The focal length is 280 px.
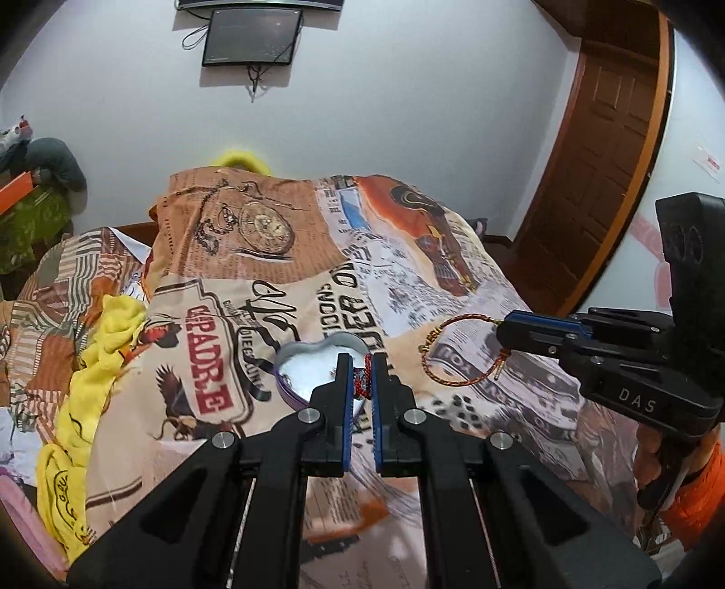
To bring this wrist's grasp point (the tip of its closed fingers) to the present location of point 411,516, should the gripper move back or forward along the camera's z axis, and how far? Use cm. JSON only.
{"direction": "forward", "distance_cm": 2.3}

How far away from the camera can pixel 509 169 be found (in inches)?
66.42

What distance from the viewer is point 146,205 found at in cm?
105.4

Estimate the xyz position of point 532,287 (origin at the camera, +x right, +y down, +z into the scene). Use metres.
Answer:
(1.237, -0.031, 1.778)

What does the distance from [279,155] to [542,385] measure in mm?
1355

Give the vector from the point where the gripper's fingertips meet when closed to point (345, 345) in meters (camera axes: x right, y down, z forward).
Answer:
(-0.019, 0.023, 0.164)

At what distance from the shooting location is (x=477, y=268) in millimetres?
582

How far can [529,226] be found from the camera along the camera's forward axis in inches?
73.94

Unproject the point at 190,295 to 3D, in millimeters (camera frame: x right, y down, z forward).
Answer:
(-289, 6, 400)

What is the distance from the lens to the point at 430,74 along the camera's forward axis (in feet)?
3.62

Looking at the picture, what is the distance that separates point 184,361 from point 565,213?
217.2 cm

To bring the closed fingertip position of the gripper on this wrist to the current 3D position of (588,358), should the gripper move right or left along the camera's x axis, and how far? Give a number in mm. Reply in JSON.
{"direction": "right", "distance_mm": 108}

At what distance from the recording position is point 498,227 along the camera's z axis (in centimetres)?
206.3

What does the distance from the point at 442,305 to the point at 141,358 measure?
1.275 ft

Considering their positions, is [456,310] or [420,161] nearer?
[456,310]

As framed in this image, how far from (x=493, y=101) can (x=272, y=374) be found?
185.3 cm

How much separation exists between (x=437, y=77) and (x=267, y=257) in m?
1.37

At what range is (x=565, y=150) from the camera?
1426 mm

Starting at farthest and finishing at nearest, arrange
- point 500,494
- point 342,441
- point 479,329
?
point 479,329 > point 342,441 > point 500,494

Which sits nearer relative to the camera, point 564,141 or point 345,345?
point 345,345

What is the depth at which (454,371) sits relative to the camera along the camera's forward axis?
10.79 inches

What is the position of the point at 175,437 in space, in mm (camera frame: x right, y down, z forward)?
(-176, 135, 189)

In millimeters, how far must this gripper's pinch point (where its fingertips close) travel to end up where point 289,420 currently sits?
58

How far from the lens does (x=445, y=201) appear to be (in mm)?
1717

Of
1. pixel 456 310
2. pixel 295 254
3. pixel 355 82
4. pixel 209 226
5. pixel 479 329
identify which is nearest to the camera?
pixel 479 329

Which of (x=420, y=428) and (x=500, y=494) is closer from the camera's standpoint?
(x=500, y=494)

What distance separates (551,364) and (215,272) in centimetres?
55.5
